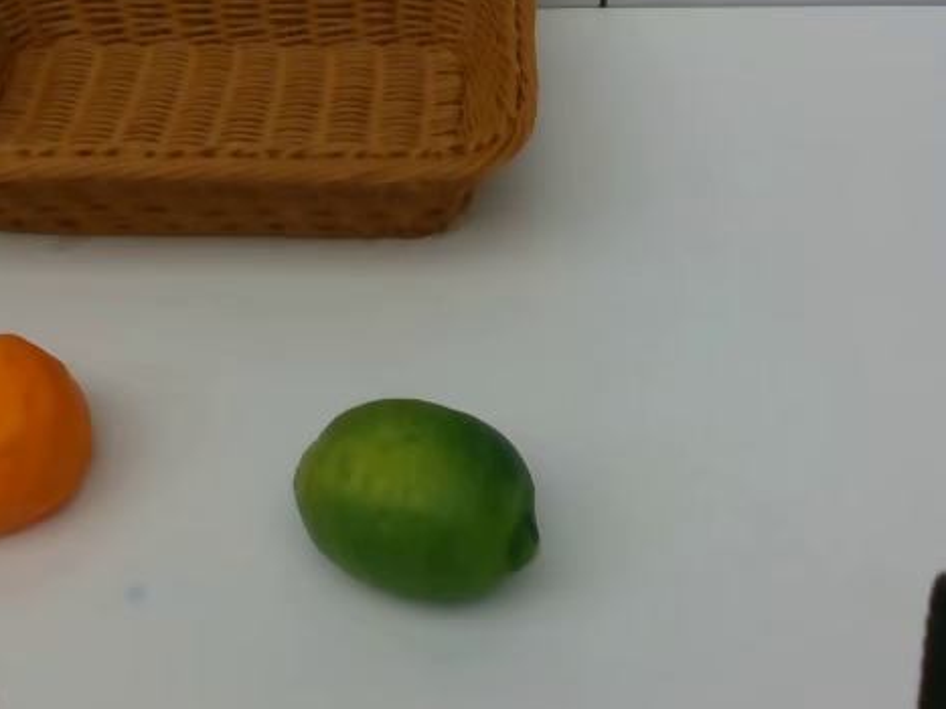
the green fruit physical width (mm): 84
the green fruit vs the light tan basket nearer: green fruit
